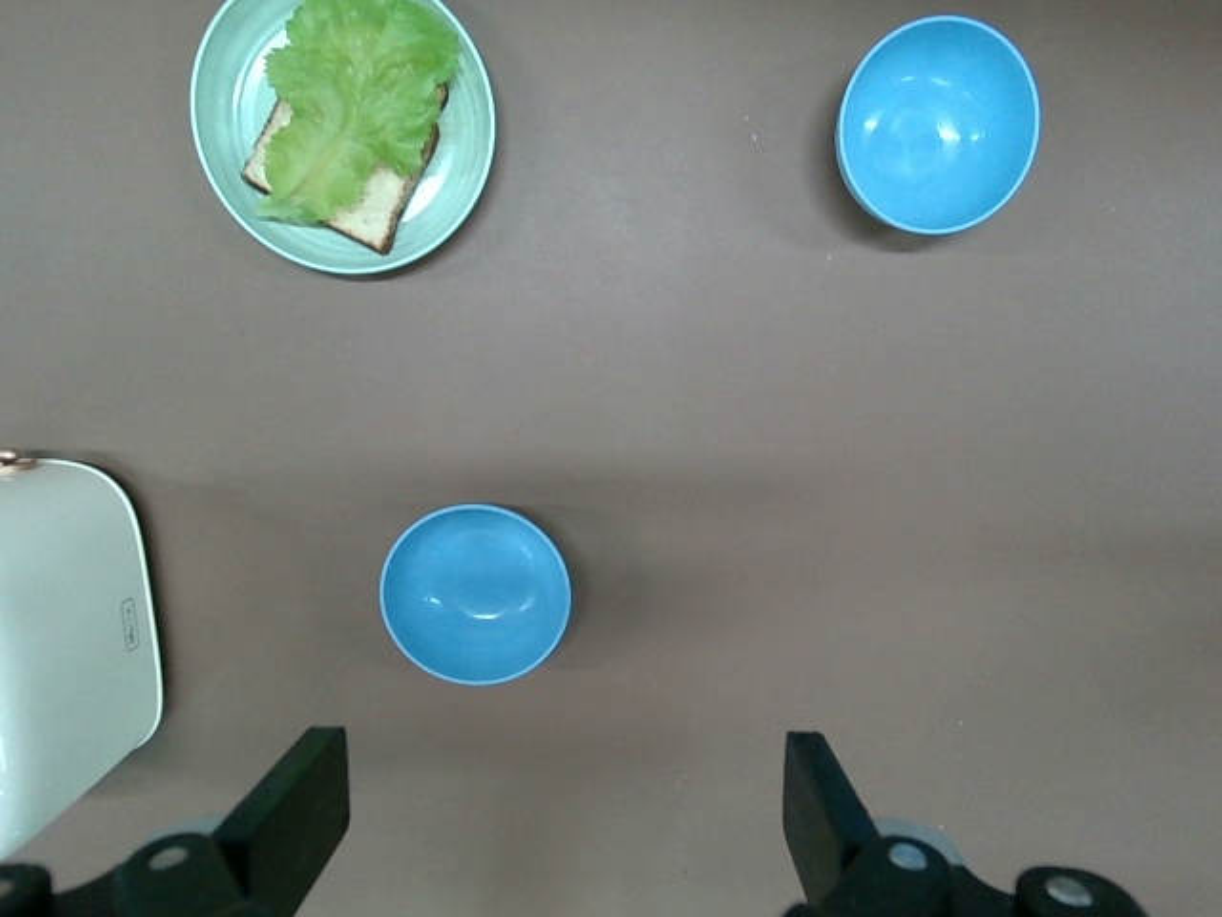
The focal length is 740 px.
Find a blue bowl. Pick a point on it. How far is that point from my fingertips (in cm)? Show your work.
Where the fingertips would meet: at (570, 746), depth ≈ 16.4 cm
Blue bowl: at (940, 109), depth ≈ 51.3 cm
Ahead = object depth - fingertip depth = 51.3 - 16.4 = 34.9 cm
Right of the fingertips ≈ 23.6 cm
Down from the fingertips ≈ -31.2 cm
Total distance = √(ahead² + right² + down²) = √(34.9² + 23.6² + (-31.2)²) = 52.4 cm
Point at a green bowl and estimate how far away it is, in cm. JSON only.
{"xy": [231, 94], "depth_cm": 49.4}
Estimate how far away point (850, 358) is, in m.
0.551
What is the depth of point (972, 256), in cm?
54.0
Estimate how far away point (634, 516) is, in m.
0.569
